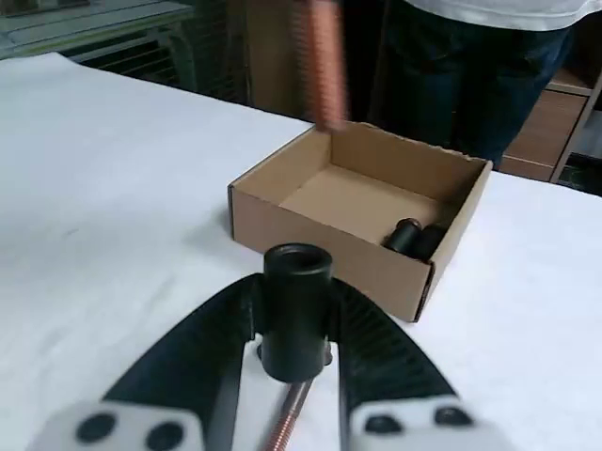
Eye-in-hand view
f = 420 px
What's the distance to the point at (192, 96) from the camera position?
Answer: 57.1 centimetres
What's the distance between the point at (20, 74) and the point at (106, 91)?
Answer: 15.2 centimetres
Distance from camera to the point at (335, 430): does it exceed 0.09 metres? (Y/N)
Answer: Y
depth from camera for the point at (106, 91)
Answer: 57.0 centimetres
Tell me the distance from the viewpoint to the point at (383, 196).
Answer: 39.0 centimetres
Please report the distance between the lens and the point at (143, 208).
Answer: 36.3 centimetres
